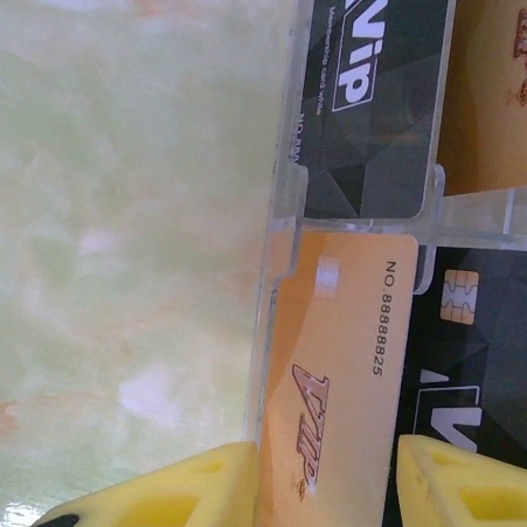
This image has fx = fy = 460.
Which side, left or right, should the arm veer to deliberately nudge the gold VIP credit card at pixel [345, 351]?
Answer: Right.
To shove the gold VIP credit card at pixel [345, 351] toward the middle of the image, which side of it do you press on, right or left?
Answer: Right.
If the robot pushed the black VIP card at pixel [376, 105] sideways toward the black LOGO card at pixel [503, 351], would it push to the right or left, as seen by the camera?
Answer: Right.
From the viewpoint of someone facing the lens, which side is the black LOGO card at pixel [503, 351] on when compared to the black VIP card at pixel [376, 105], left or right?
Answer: Left.
